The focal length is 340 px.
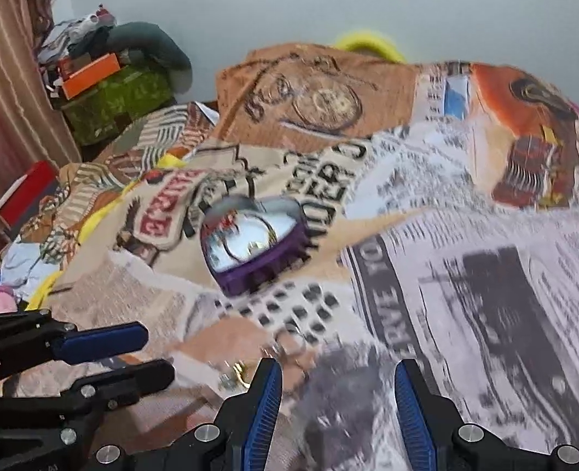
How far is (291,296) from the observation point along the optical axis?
22.0 centimetres

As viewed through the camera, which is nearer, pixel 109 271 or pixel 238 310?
pixel 238 310

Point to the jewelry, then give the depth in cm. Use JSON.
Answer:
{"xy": [240, 373], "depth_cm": 18.5}

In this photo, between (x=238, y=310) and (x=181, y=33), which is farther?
(x=181, y=33)

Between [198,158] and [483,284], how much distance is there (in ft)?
1.645

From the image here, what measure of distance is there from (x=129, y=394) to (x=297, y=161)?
31.2 cm

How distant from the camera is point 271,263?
11.24 inches

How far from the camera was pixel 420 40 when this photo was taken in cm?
110.3

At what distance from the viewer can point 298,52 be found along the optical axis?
635mm

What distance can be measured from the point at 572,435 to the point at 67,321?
1.458 feet

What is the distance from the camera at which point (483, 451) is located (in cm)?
5.6

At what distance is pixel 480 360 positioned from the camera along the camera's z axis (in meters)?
0.170

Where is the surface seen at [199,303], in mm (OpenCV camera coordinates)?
(-80, 57, 287)

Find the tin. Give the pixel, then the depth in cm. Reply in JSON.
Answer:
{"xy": [252, 242], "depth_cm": 29.4}

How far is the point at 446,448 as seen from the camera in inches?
2.42

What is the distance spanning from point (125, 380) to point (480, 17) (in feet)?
4.666

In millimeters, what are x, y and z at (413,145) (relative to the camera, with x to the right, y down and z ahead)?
(152, -117, 397)

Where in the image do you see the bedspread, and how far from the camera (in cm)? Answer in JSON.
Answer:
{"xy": [482, 264], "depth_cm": 22.2}

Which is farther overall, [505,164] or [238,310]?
[505,164]

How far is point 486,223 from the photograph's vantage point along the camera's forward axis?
0.259m
